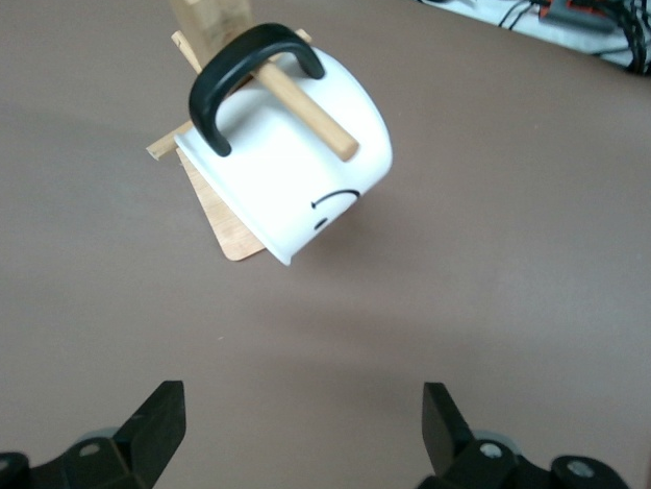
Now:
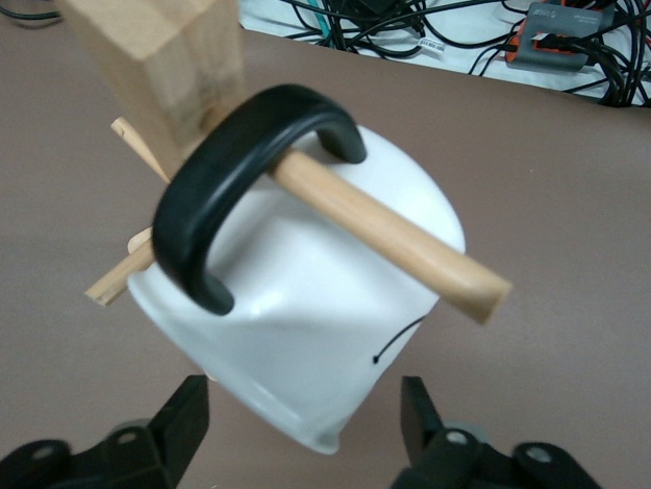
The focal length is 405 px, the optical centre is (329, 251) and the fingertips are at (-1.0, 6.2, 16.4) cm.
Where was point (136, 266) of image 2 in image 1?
[181, 131]
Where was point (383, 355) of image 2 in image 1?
[319, 205]
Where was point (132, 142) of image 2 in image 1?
[185, 51]
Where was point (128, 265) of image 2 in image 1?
[176, 131]
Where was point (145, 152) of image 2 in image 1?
[191, 57]
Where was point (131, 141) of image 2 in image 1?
[185, 50]
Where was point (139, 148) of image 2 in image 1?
[188, 54]
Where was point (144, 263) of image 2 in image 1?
[185, 129]
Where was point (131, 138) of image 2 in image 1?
[185, 48]
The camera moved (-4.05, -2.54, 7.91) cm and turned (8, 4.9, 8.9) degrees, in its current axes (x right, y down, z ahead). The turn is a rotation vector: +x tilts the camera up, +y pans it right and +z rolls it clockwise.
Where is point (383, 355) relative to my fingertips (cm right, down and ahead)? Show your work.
Same point in image 1: (319, 205)
Lens distortion: small
Without the rotation = (319, 205) rotated by (-8, -4.9, -8.9) degrees = (282, 266)
Shift in x = 282 − 383 = -101 px
Pixels from centre = 282 − 329 = -47 px
Depth = (focal length × move right − pixels from centre × move ahead) ÷ shift = (405 × (-4.05) − (-47) × 7.91) ÷ (-101) = (-1640.25 − (-371.77)) ÷ (-101) = -1268.48 ÷ (-101) = 12.6 cm
Right of the camera = (x − centre x) × depth ÷ focal length = (383 − 329) × 12.6 ÷ 405 = 1.7 cm
Down from the camera = (y − centre y) × depth ÷ focal length = (355 − 251) × 12.6 ÷ 405 = 3.2 cm
From the fingertips = (right, down, depth) − fingertips = (1.7, 3.2, 12.6) − (-1.0, 6.2, 16.4) = (2.7, -3.0, -3.8) cm
Between the fingers? no
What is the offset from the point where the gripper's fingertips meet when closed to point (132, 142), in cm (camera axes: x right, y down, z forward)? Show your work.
Same point in image 1: (185, 51)
Lens distortion: small
Without the rotation = (185, 51) rotated by (-8, -4.9, -8.9) degrees = (129, 137)
Shift in y = 137 − 142 = -5 px, too small to triangulate
Estimated depth ≈ 20.2 cm
Right of the camera = (x − centre x) × depth ÷ focal length = (132 − 329) × 20.2 ÷ 405 = -9.8 cm
Down from the camera = (y − centre y) × depth ÷ focal length = (142 − 251) × 20.2 ÷ 405 = -5.4 cm
From the fingertips = (right, down, depth) − fingertips = (-9.8, -5.4, 20.2) − (-1.0, 6.2, 16.4) = (-8.8, -11.6, 3.8) cm
Between the fingers? no
